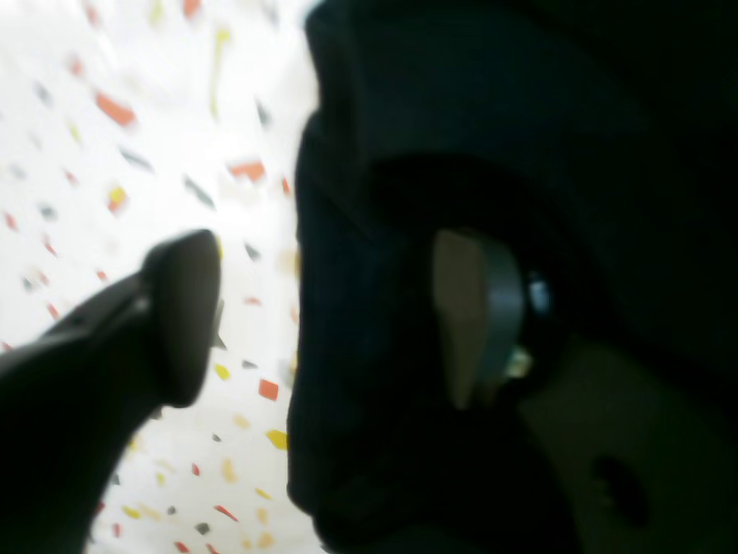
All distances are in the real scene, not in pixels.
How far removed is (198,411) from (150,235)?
0.083 meters

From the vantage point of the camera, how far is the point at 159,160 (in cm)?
14.9

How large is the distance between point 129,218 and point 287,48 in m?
0.092

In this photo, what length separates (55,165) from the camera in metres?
0.160

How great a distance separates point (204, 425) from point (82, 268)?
90mm

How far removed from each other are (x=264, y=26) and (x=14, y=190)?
13.7 centimetres

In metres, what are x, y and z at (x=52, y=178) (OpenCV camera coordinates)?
(-0.132, -0.041, 0.163)

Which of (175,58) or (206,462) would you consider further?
(206,462)

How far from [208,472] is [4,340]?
0.133 meters

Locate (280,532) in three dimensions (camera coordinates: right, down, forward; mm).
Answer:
(-43, 123, 197)

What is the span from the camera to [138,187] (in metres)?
0.155

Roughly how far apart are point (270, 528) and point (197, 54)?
0.674ft

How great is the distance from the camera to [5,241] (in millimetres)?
182

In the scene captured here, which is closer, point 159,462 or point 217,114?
point 217,114

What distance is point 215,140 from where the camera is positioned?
0.465ft

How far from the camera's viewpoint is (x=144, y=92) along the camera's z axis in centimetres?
14.2

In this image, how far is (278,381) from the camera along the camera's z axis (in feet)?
0.555

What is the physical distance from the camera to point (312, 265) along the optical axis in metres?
0.125

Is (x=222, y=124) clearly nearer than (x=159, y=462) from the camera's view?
Yes

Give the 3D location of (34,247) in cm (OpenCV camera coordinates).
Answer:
(-15.3, -1.4, 17.8)

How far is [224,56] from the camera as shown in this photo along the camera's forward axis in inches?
5.18
